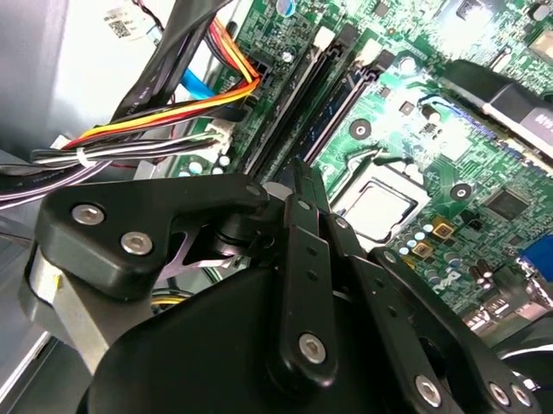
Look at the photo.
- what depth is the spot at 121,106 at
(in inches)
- 5.4 inches
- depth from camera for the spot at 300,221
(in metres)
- 0.112 metres
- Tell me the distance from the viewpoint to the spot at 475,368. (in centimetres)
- 8.2 centimetres
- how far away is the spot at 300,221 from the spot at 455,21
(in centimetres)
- 12.6 centimetres
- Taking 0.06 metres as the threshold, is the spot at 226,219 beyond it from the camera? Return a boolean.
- true
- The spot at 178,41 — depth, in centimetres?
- 10.7 centimetres
